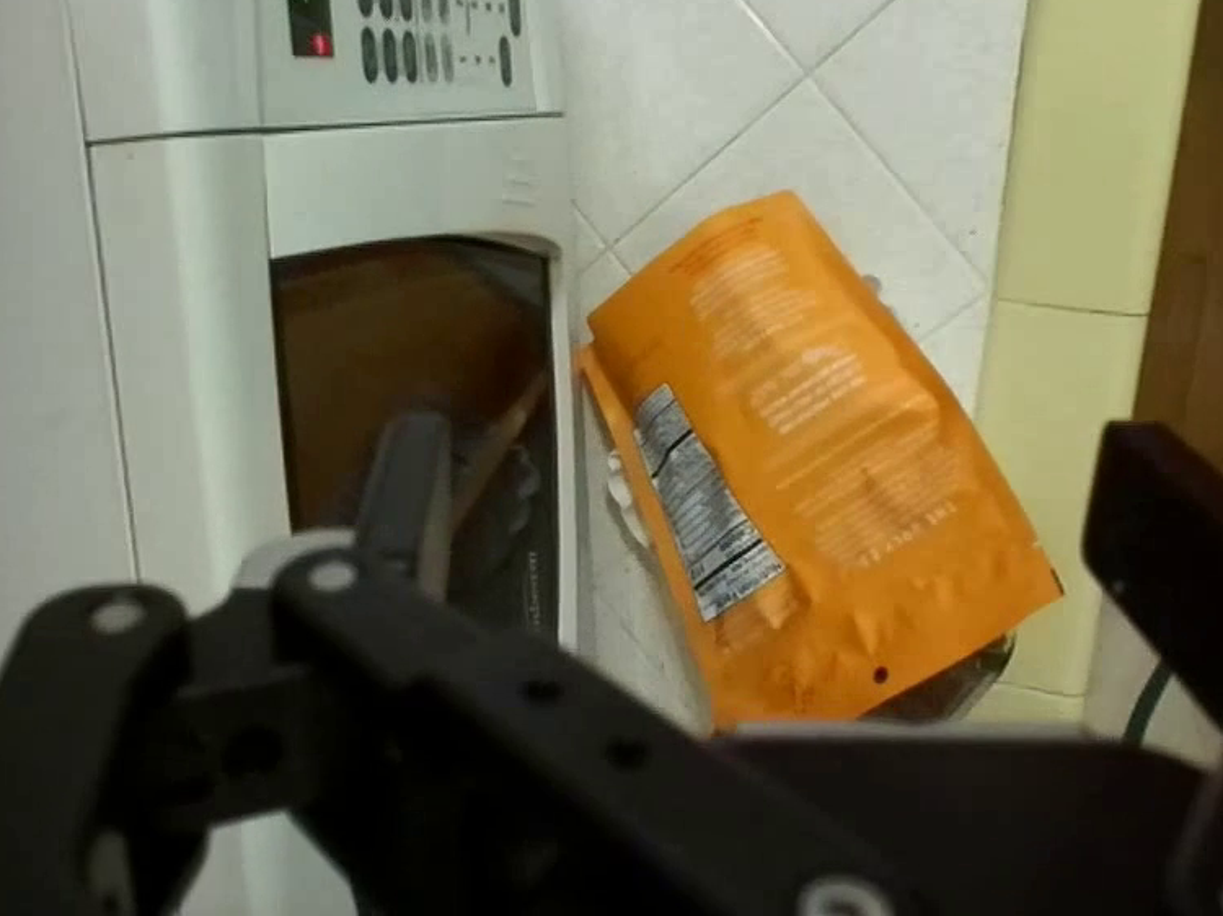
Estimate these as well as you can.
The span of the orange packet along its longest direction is 17.8 centimetres.
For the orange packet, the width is 12.7 centimetres.
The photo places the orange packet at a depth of 41.2 centimetres.
